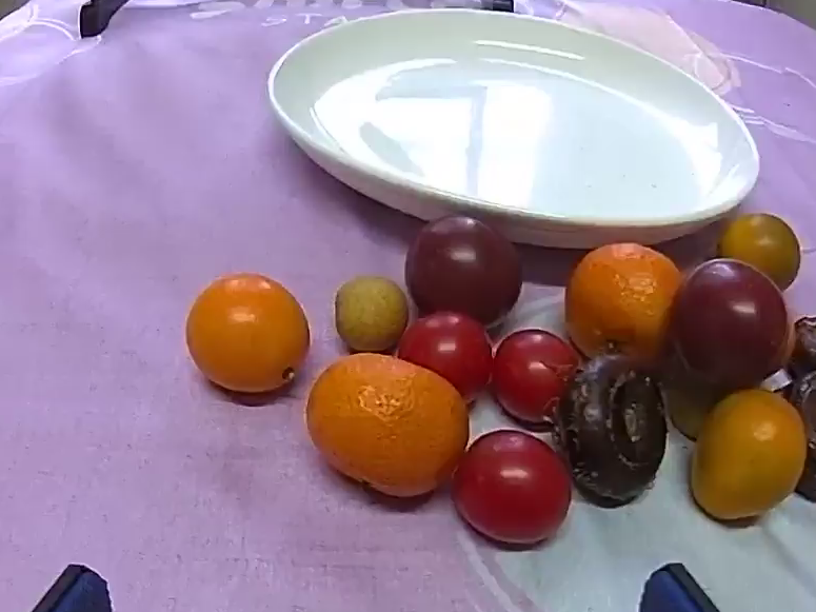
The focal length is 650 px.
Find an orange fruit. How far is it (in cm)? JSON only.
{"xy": [385, 423], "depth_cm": 16.3}
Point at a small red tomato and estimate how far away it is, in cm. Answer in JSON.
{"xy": [509, 480], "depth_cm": 16.4}
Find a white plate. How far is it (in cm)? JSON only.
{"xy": [561, 134], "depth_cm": 32.0}
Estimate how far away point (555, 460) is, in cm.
16.8
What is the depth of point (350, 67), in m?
0.342
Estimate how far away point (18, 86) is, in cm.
35.3
